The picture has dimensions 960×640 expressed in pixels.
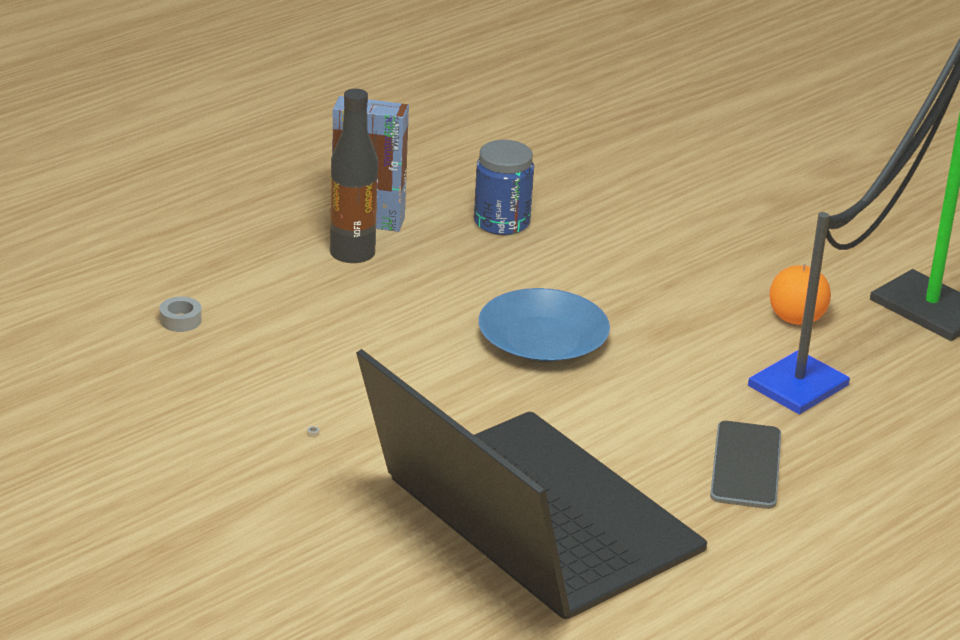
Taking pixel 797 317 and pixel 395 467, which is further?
pixel 797 317

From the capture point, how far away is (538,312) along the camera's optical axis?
114.60 inches

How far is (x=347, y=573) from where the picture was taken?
2469mm

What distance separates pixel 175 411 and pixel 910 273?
98.5cm

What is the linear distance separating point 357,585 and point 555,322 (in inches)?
22.48

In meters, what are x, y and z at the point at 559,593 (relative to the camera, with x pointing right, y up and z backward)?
(0.082, -0.283, -2.389)

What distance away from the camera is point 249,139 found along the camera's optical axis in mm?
3270

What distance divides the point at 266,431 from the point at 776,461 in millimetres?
590

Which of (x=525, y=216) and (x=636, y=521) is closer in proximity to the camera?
(x=636, y=521)

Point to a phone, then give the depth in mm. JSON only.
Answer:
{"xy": [746, 464], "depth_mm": 2656}

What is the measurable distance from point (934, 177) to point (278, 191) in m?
0.926

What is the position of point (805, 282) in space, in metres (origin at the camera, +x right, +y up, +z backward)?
(0.406, 0.047, -2.888)

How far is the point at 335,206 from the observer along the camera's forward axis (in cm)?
296.7

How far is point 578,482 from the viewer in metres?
2.606

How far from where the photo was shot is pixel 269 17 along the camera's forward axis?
141.95 inches

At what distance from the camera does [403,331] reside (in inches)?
113.06

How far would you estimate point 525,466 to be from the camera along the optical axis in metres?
2.626

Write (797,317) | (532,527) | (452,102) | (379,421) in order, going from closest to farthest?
(532,527)
(379,421)
(797,317)
(452,102)
